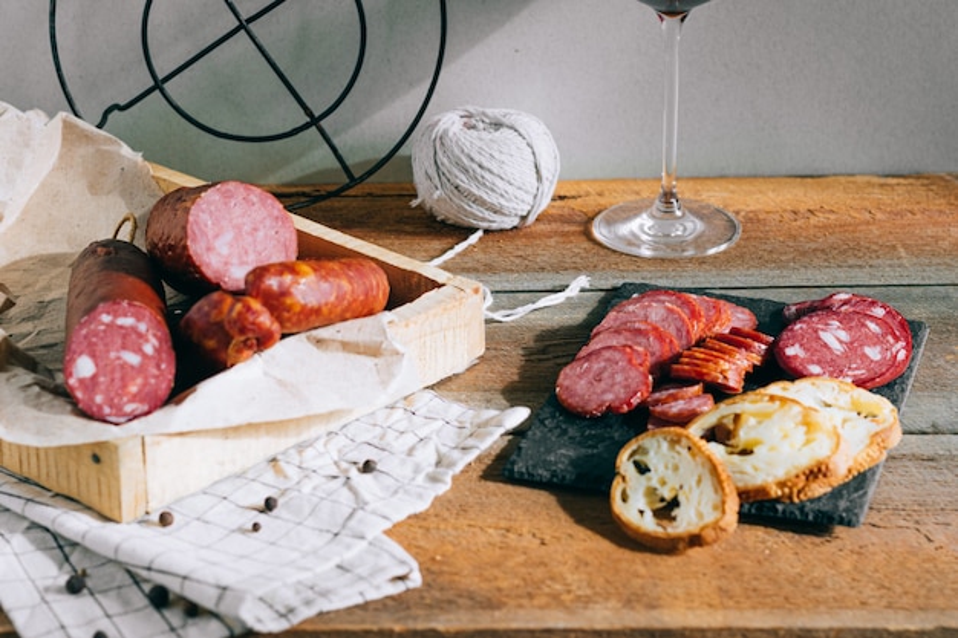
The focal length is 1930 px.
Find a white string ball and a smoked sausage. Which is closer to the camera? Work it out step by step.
White string ball: at (484, 167), depth ≈ 118.2 cm
Smoked sausage: at (117, 334), depth ≈ 88.1 cm
Compare the depths: 88.1 < 118.2
Answer: smoked sausage
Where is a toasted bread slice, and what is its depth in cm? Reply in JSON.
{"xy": [775, 447], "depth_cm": 88.4}
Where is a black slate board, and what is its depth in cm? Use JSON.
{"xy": [608, 433], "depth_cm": 93.7}
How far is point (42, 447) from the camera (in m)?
0.888
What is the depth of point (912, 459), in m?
0.926
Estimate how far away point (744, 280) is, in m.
1.136
